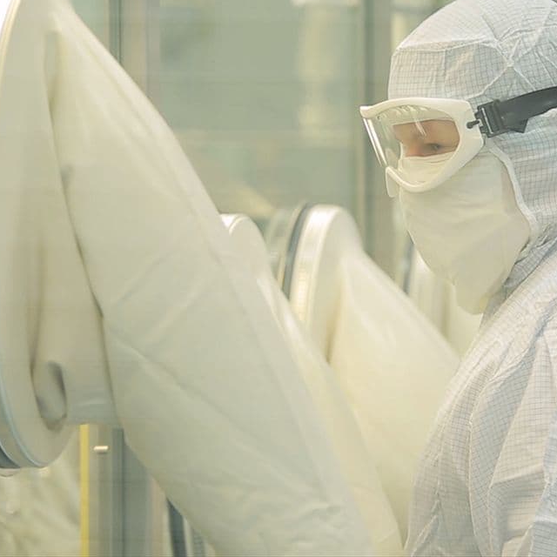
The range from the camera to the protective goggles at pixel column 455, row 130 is 155.7 centimetres.
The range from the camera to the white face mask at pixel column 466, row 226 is 156.8 centimetres.
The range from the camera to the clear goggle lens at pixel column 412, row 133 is 157.7 centimetres.
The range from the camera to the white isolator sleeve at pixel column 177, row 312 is 150.3 centimetres.
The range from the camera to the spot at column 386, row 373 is 187.5 centimetres.
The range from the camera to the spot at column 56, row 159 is 150.8 centimetres.
